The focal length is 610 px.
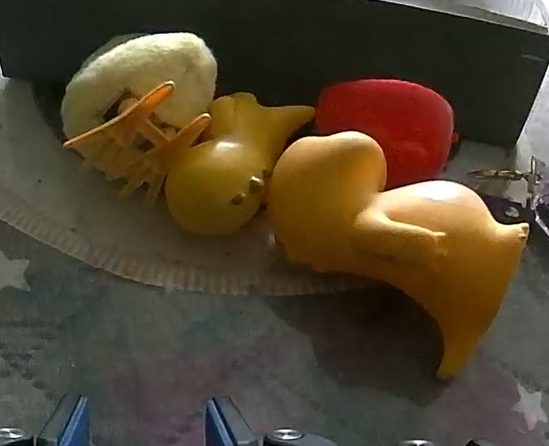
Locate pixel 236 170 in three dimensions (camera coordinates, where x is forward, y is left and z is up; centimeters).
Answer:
(21.2, 1.3, 1.8)

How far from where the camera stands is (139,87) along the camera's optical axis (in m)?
0.214

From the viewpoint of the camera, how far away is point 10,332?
0.616 ft

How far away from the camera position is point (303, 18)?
25.8 cm

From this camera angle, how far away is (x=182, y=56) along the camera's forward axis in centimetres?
21.9

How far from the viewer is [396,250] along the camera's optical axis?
0.606ft

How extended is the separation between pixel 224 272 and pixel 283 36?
0.376 feet

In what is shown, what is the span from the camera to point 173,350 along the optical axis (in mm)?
194

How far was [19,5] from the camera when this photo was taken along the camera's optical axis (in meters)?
0.260

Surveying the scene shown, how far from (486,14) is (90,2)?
0.601ft

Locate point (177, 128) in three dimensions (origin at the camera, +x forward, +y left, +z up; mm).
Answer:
(222, 36, 35)

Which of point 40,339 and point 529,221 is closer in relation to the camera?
point 40,339

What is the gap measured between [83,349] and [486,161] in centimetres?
21.6

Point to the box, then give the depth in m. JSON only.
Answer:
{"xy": [258, 50], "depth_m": 0.272}

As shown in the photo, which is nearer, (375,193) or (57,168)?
(375,193)

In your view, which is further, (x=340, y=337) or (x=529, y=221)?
(x=529, y=221)

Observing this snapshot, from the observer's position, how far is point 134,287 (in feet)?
0.686

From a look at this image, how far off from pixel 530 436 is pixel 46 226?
19.7 centimetres
